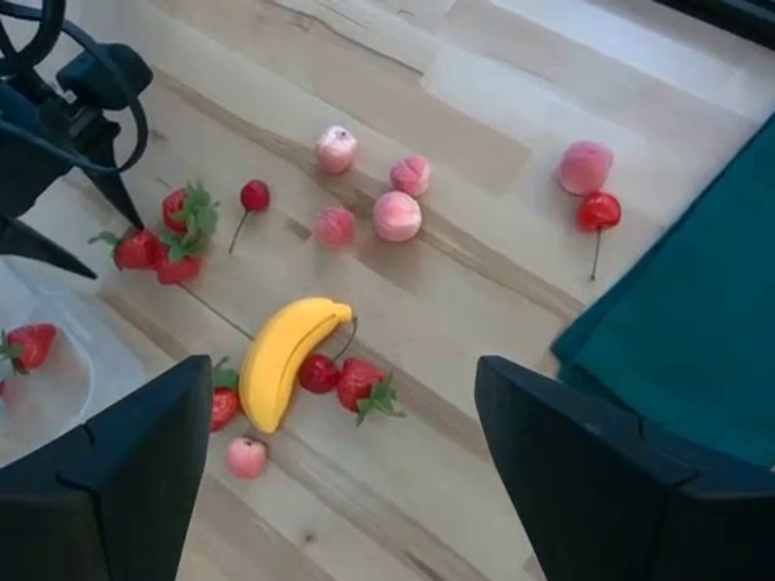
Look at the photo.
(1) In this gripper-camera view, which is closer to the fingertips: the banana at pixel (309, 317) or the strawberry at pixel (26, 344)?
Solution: The banana.
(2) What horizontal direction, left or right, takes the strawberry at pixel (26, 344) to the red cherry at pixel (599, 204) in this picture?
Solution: Right.
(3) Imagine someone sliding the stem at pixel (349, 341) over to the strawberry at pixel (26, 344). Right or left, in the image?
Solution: Left.
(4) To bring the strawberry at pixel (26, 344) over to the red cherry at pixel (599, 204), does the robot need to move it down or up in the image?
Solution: Up.
